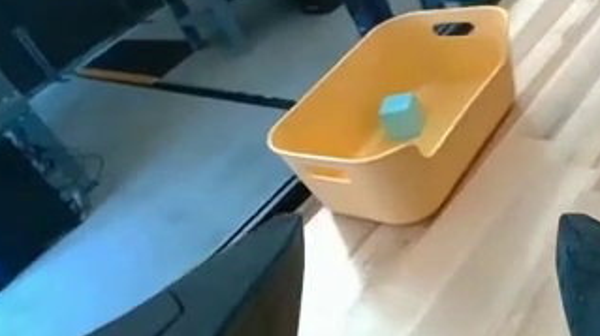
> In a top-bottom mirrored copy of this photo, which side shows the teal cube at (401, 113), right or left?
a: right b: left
a
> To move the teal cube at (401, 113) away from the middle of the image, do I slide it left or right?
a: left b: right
b
